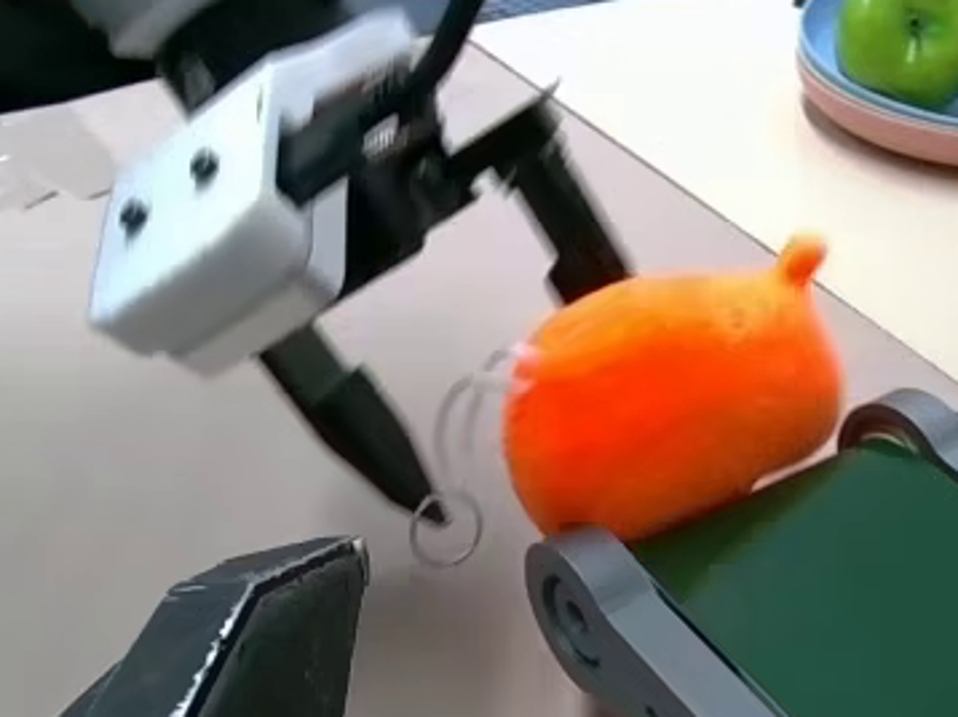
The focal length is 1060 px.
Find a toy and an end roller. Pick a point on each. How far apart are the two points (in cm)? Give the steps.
Toy: pixel (673, 402), depth ≈ 24.4 cm
End roller: pixel (573, 579), depth ≈ 23.5 cm
Offset in the image plane ≈ 4.6 cm
Depth offset = 24.4 - 23.5 = 0.9 cm
Distance = √(offset in the image plane² + depth offset²) = √(4.6² + 0.9²) = 4.7 cm
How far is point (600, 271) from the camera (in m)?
0.291
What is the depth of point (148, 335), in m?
0.196
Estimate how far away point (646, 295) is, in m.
0.246
